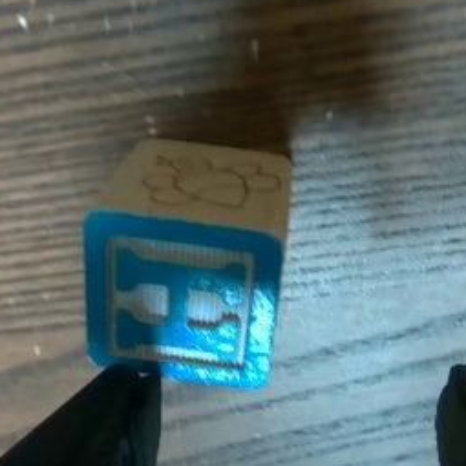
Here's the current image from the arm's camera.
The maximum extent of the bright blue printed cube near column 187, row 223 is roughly 41 mm.
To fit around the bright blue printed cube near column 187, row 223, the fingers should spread 28 mm.
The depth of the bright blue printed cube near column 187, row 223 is 84 mm.
